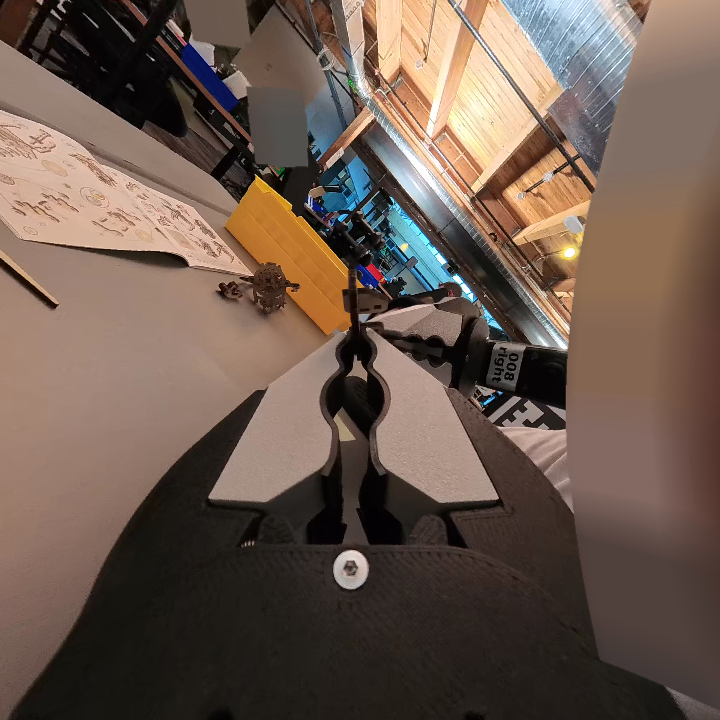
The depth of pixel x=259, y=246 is 0.537 m.
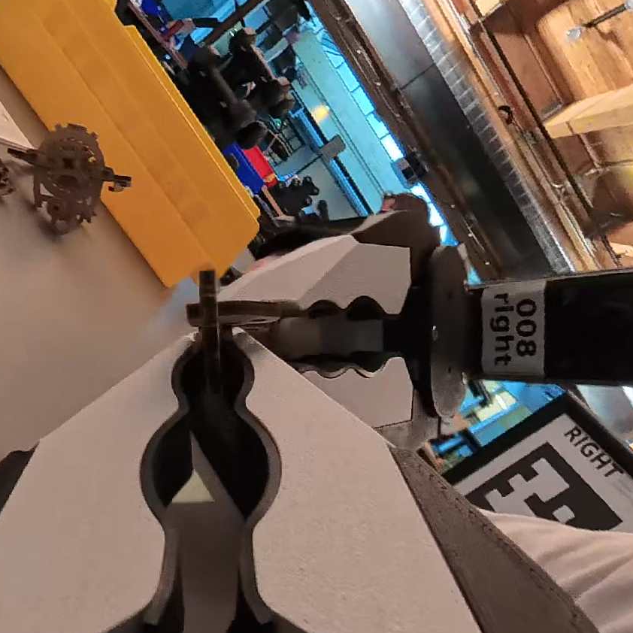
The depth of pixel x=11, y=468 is 0.084 m.
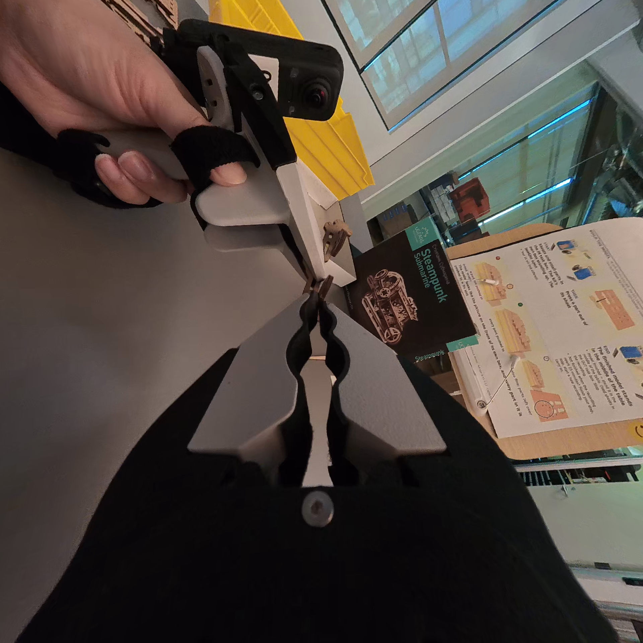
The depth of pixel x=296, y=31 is 0.443 m.
